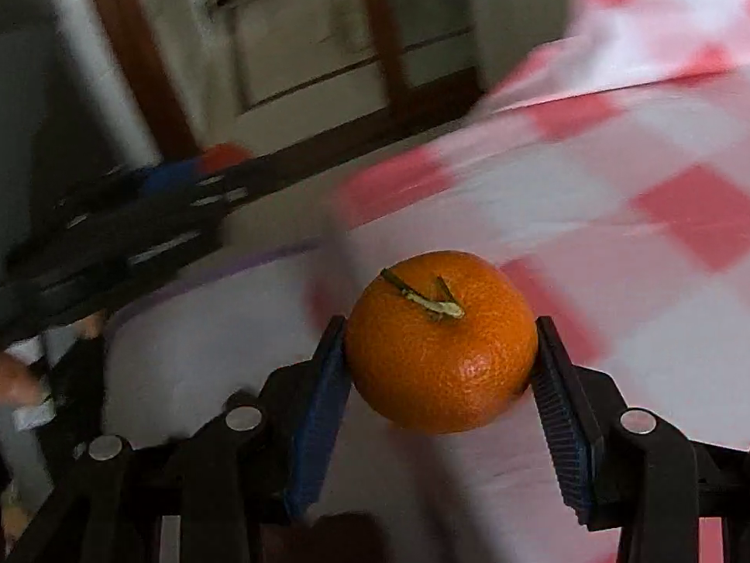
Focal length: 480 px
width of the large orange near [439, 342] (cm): 4.3
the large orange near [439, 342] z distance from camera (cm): 9.9
